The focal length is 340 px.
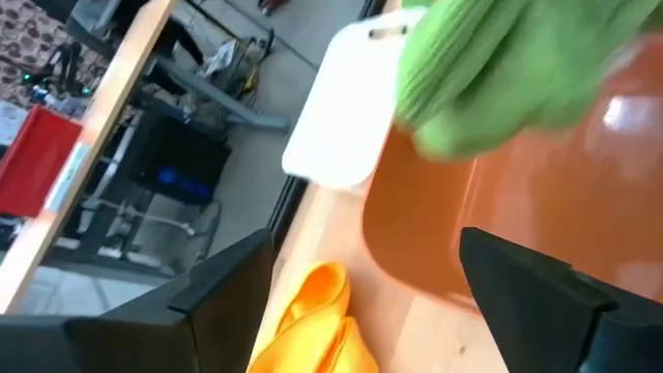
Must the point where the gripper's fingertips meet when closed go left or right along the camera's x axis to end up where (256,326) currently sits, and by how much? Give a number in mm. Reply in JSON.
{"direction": "left", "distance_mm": 32}

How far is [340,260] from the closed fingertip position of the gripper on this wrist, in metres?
0.293

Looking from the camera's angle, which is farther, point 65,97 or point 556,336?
point 65,97

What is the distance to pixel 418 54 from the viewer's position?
0.376ft

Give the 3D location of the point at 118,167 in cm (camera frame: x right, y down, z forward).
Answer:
(-154.3, -16.9, 238.1)

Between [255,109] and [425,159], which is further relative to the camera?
[255,109]

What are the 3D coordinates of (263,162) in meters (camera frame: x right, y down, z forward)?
(-0.497, -0.202, 2.363)

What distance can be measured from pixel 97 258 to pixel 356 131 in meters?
2.720

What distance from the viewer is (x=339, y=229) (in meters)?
0.414

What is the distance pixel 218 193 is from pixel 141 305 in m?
2.682

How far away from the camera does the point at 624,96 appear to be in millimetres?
266

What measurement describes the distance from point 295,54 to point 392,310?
2.619 metres

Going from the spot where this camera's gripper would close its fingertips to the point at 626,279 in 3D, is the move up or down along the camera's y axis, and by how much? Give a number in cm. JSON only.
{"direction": "down", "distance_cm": 4.1}

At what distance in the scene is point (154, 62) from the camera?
1883 millimetres

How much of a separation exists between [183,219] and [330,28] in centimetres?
185.9

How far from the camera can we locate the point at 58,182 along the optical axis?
160.0 cm

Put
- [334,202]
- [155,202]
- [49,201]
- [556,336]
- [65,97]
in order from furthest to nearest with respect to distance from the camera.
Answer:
[155,202]
[65,97]
[49,201]
[334,202]
[556,336]

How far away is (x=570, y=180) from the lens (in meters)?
0.269

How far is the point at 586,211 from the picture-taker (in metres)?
0.255

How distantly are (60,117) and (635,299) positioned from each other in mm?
2330

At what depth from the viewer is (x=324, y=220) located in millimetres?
435

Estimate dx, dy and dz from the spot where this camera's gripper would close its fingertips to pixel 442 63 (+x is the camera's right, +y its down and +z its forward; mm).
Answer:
(26, -62, 2)

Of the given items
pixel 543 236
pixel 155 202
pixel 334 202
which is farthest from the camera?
pixel 155 202

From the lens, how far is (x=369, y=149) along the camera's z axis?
0.348m

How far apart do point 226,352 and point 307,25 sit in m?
2.964

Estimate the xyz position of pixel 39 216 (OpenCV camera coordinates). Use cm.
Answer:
(-152.7, 13.0, 172.1)

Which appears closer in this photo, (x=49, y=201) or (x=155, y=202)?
(x=49, y=201)
